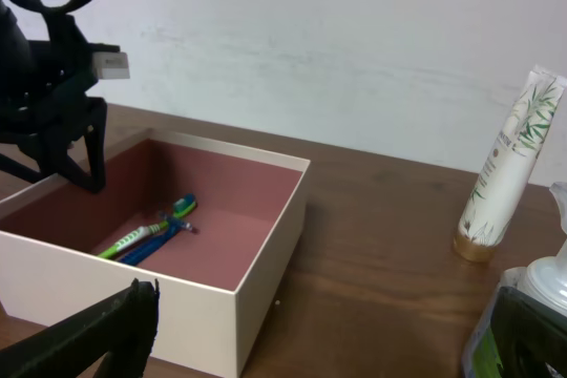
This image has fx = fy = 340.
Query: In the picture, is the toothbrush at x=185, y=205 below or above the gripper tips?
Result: above
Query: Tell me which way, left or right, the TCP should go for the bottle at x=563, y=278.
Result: right
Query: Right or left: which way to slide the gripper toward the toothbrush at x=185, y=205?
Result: left
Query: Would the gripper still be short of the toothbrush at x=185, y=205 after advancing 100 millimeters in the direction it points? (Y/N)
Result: Y
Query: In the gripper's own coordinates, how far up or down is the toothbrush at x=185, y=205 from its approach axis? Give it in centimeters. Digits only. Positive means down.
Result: 10.8
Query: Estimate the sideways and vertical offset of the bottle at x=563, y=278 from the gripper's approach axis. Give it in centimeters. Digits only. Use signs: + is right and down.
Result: (13.0, 5.0)
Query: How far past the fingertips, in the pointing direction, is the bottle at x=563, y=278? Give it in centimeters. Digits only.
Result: 7.6
